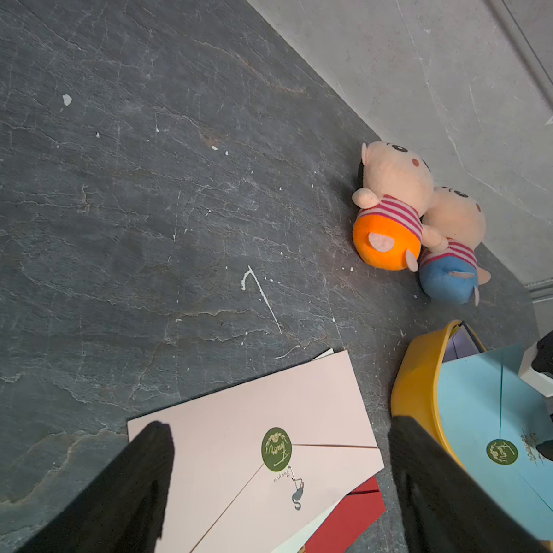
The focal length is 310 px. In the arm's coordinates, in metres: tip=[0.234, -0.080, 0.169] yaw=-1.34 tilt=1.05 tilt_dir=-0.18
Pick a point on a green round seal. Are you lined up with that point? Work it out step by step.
Green round seal: pixel (277, 442)
Where the gripper would land if lowered vertically: (145, 431)
Offset right in the picture: about 0.110 m
Offset up in the picture: about -0.009 m
Picture right, in the arm's axes = (cos(yaw), sin(yaw)) = (cos(-1.34), sin(-1.34)) = (0.229, -0.973)
Picture up, in the arm's axes = (-sin(yaw), cos(yaw)) = (0.973, 0.229)
Move = offset right * picture right + offset up * picture up = 0.110 * (0.229, -0.973) + (-0.009) * (0.973, 0.229) = (0.016, -0.109) m
Target = tip + move = (0.234, -0.080) + (0.016, -0.109) = (0.250, -0.189) m
Distance to move = sqrt(0.016^2 + (-0.109)^2) = 0.110 m
Lined up (within 0.02 m)? 0.110 >= 0.02, so no
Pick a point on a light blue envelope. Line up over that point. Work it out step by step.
Light blue envelope: pixel (492, 408)
Where the gripper would land if lowered vertically: (145, 431)
Offset right in the picture: about 0.331 m
Offset up in the picture: about 0.019 m
Picture right, in the arm's axes = (cos(yaw), sin(yaw)) = (cos(-1.34), sin(-1.34)) = (0.229, -0.973)
Picture up, in the arm's axes = (-sin(yaw), cos(yaw)) = (0.973, 0.229)
Move = offset right * picture right + offset up * picture up = 0.331 * (0.229, -0.973) + 0.019 * (0.973, 0.229) = (0.094, -0.318) m
Target = tip + move = (0.234, -0.080) + (0.094, -0.318) = (0.328, -0.398) m
Distance to move = sqrt(0.094^2 + (-0.318)^2) = 0.332 m
Lined up to begin with (within 0.02 m)? 0.332 >= 0.02, so no
